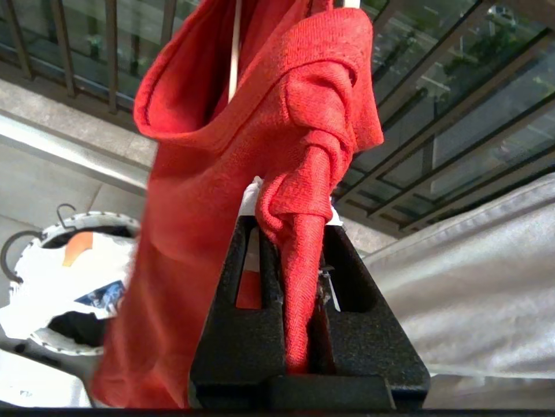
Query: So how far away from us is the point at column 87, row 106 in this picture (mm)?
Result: About 1166mm from the camera.
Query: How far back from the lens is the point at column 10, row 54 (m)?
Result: Looks like 1.09m.
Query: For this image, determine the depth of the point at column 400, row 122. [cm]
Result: Looks like 97cm.
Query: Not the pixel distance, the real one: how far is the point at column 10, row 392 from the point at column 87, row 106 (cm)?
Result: My estimate is 83cm.
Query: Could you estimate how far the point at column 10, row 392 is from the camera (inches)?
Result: Close to 34in.
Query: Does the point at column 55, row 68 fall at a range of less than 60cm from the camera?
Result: no
